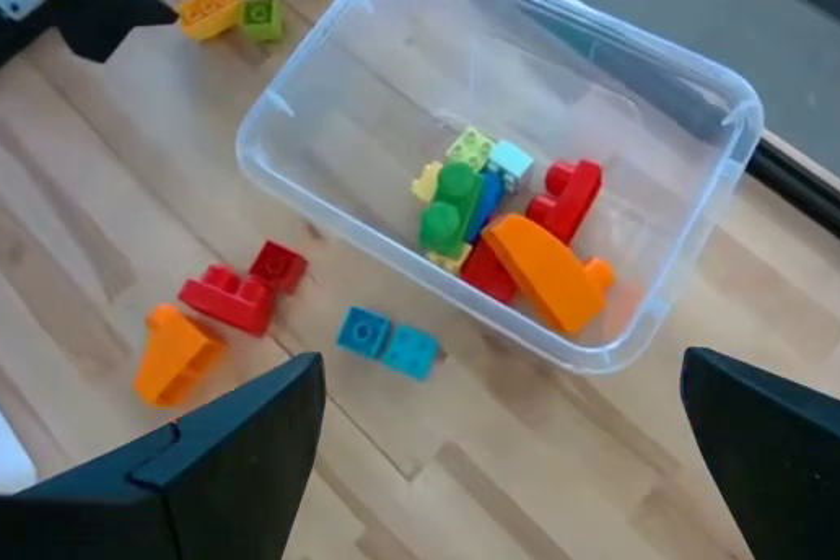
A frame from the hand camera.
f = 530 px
If the frame were rotated by two half-turns, where would the orange block at (564, 285) sit relative to the red block at (231, 300), left or right?
=> right
Measuring x from the photo's centre, increasing to the right, is the orange block at (564, 285)'s horizontal error negative or positive?
=> positive
To tow the red block at (231, 300) toward the nearer side edge of the picture, do you pull it right?
=> no
